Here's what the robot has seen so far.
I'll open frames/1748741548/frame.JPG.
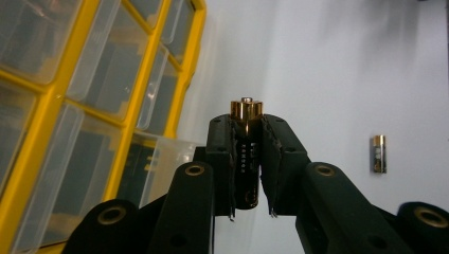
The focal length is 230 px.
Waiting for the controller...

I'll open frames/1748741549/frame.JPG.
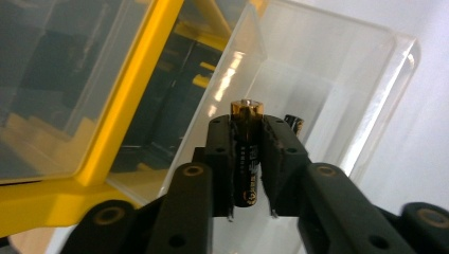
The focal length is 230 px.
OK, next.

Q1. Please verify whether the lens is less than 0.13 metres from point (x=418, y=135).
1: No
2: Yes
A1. 1: No

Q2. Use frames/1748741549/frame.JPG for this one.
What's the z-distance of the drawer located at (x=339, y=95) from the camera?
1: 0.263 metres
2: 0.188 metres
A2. 2: 0.188 metres

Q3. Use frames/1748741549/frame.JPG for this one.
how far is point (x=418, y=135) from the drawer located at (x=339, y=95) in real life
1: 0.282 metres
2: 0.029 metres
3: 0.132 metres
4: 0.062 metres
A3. 4: 0.062 metres

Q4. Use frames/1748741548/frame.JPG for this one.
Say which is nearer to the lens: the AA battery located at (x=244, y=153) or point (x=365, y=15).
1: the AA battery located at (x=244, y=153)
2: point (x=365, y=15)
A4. 1: the AA battery located at (x=244, y=153)

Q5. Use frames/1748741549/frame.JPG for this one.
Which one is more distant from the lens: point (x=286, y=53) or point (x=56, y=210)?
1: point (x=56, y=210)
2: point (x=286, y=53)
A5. 2: point (x=286, y=53)

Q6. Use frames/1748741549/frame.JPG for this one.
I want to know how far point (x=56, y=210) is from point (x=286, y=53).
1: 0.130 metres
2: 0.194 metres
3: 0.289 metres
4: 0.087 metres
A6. 2: 0.194 metres

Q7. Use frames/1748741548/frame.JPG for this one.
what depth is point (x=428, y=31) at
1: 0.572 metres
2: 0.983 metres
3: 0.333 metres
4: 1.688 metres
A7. 3: 0.333 metres

